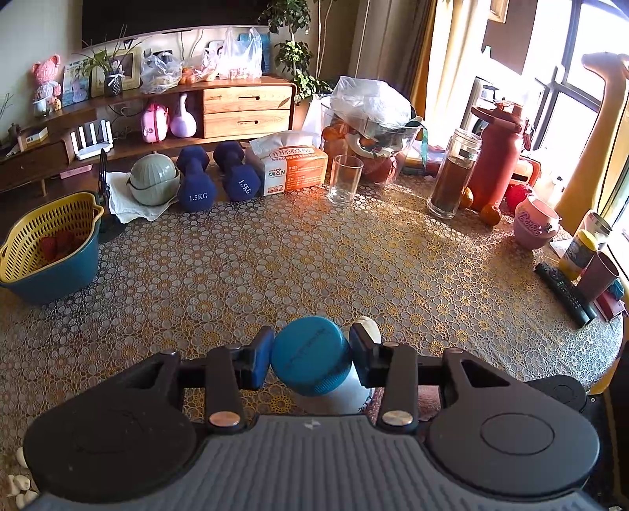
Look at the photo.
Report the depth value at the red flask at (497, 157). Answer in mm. around 491 millimetres
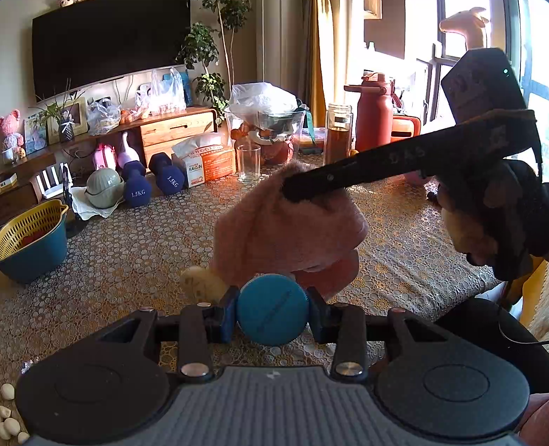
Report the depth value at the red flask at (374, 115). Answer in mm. around 591 millimetres
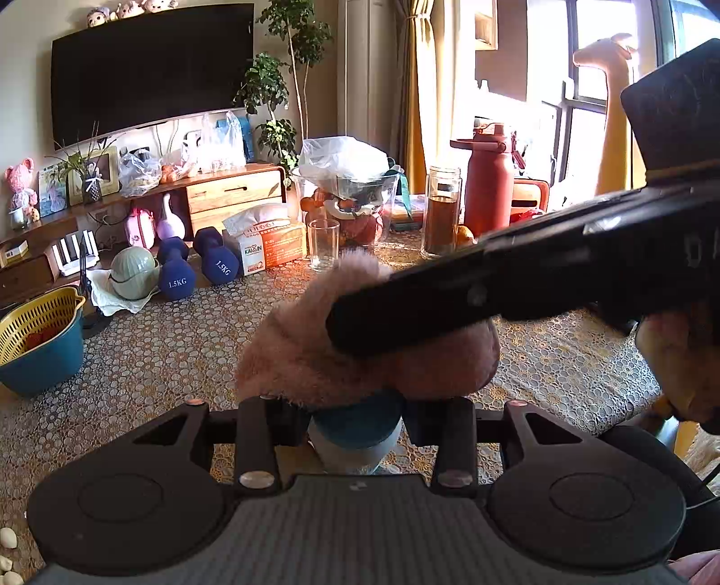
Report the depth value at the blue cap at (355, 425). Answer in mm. around 121 millimetres
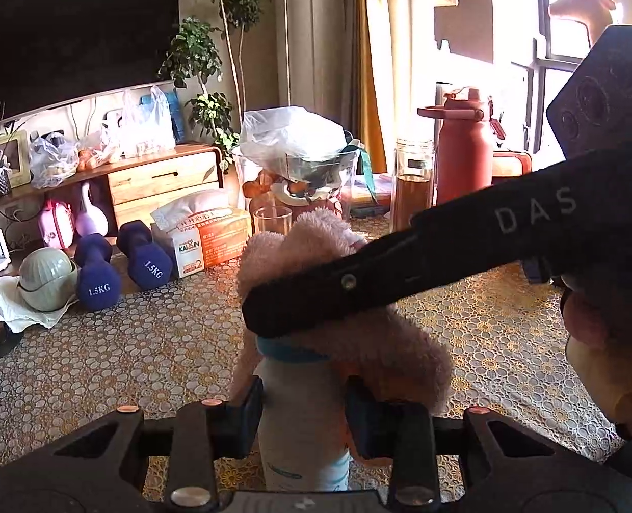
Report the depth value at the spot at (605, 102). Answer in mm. around 110 millimetres
